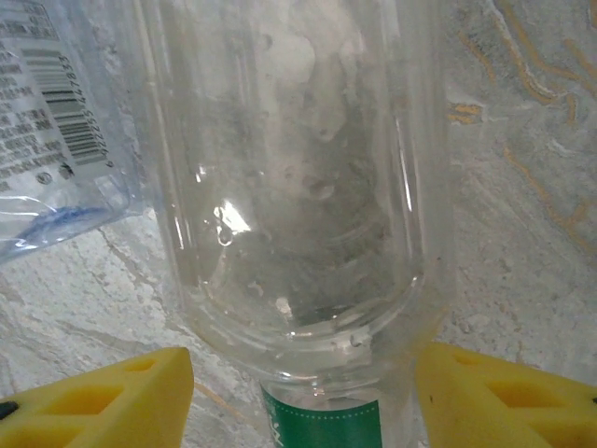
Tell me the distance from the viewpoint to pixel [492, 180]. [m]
0.110 m
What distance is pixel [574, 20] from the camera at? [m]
0.098 m
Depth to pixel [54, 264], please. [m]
0.134 m
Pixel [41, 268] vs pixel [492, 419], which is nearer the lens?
Pixel [492, 419]
